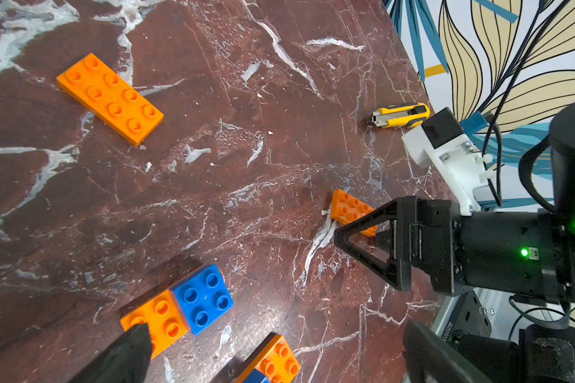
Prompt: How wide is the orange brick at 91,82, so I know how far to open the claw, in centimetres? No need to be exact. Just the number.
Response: 3

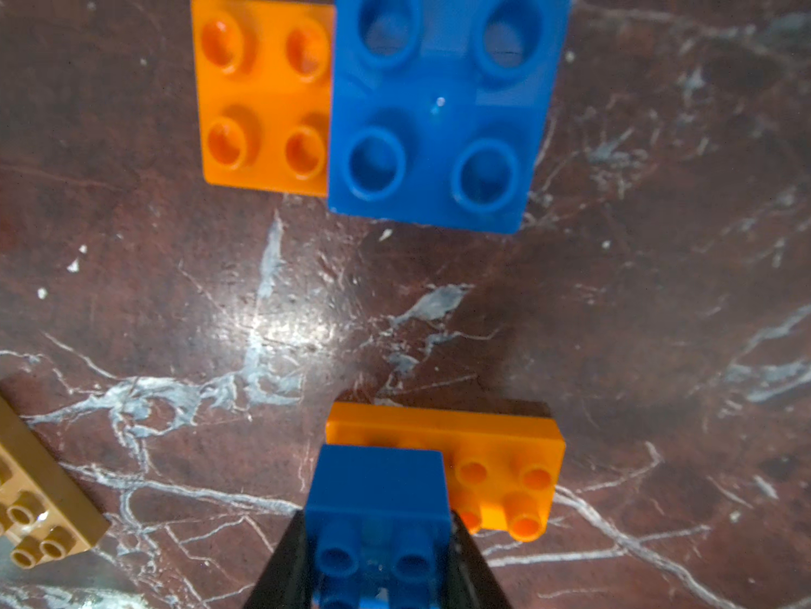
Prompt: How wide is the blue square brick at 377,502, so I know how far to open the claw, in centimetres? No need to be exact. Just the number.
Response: 3

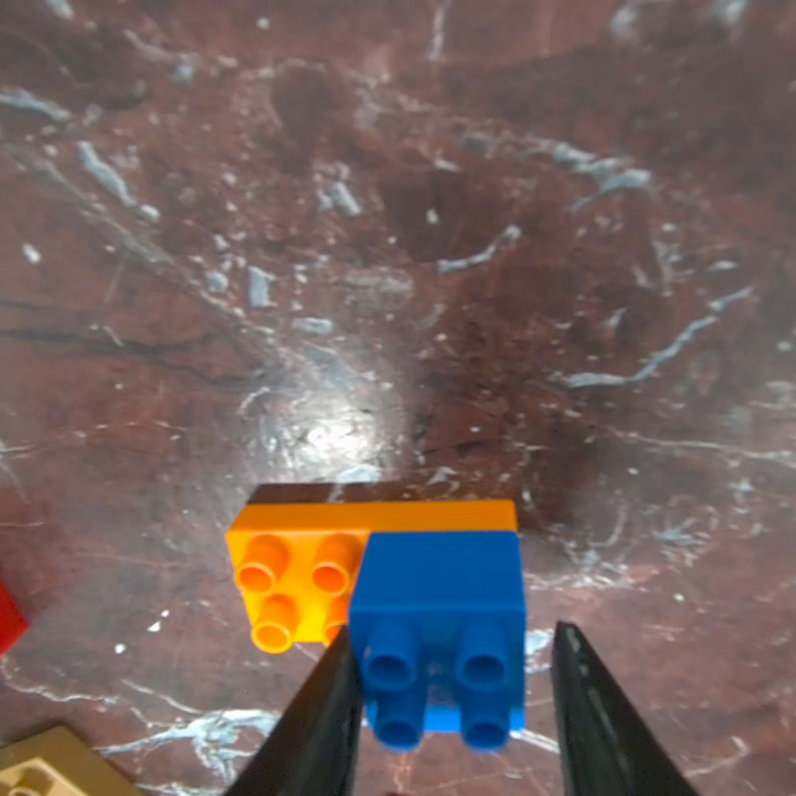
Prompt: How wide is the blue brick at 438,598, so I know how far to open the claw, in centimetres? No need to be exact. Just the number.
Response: 3

